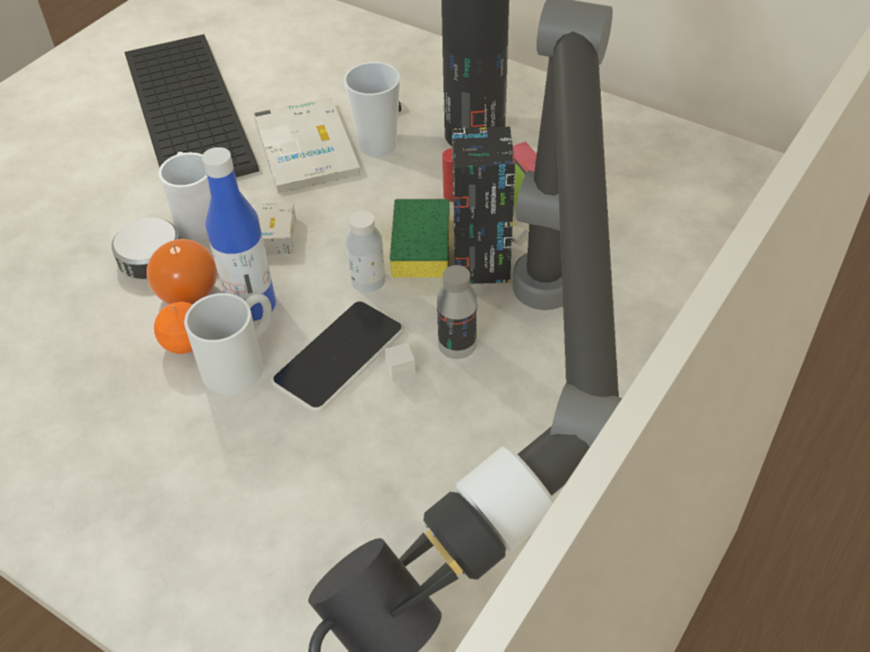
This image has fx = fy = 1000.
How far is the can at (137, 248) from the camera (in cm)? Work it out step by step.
True size: about 8.6 cm
Edges: (120, 269), (162, 219)
Size in pixels = sqrt((162 - 120)^2 + (269 - 219)^2) = 65 px
Depth = focal length * true size / size in pixels = 1000 * 8.6 / 65 = 132.3 cm
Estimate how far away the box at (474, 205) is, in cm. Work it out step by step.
True size: about 6.9 cm
Edges: (453, 206), (513, 205)
Size in pixels = sqrt((513 - 453)^2 + (206 - 205)^2) = 60 px
Depth = focal length * true size / size in pixels = 1000 * 6.9 / 60 = 115.0 cm
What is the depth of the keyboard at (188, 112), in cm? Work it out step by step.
True size: about 12.9 cm
Edges: (147, 125), (231, 99)
Size in pixels = sqrt((231 - 147)^2 + (125 - 99)^2) = 88 px
Depth = focal length * true size / size in pixels = 1000 * 12.9 / 88 = 146.6 cm
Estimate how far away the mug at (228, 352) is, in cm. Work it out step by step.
True size: about 11.4 cm
Edges: (228, 293), (228, 394)
Size in pixels = 394 - 293 = 101 px
Depth = focal length * true size / size in pixels = 1000 * 11.4 / 101 = 112.9 cm
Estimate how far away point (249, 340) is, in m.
1.105
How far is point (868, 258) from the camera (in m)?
2.575
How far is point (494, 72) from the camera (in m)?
1.325
